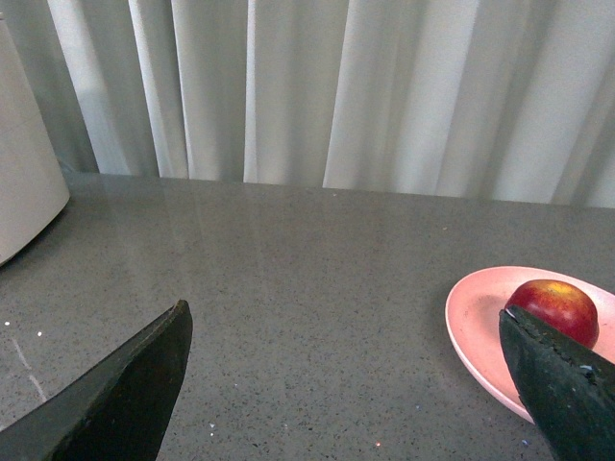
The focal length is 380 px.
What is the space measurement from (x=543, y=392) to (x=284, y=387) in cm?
30.8

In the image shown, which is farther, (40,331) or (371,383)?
(40,331)

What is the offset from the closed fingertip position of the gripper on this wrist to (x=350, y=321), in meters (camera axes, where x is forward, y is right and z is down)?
(0.334, 0.040, 0.075)

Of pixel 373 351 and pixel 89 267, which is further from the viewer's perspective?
pixel 89 267

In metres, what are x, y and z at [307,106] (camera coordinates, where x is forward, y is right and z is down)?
(0.673, 0.001, -0.228)

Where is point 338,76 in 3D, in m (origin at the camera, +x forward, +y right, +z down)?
(0.631, 0.053, -0.264)

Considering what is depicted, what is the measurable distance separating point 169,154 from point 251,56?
25.6 centimetres

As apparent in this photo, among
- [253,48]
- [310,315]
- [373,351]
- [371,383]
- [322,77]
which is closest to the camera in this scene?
[371,383]

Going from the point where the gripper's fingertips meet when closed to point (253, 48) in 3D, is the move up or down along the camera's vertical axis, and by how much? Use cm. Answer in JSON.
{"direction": "up", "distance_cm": 31.1}

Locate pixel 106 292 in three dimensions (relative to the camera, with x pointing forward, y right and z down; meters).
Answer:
(0.479, -0.252, 0.071)

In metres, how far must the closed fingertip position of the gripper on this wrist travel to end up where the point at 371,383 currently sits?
0.294

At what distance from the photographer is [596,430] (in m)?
0.070

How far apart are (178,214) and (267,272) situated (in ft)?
0.765

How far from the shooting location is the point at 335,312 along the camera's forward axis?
1.468 feet

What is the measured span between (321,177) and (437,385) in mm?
469

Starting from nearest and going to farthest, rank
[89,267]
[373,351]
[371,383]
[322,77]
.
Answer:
[371,383], [373,351], [89,267], [322,77]

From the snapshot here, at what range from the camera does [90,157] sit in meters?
0.799

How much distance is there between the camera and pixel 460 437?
320 mm

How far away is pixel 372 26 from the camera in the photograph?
56.8 centimetres

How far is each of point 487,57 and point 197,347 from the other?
58.0cm

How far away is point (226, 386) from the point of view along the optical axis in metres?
0.361

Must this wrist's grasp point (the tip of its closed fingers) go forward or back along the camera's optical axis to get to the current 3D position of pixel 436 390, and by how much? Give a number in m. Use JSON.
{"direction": "forward", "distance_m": 0.257}

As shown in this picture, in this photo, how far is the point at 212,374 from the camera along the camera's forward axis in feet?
1.227

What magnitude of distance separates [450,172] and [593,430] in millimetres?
670

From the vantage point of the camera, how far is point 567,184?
2.237 ft

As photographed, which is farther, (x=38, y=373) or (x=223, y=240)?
(x=223, y=240)

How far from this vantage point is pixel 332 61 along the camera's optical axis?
62.5 centimetres
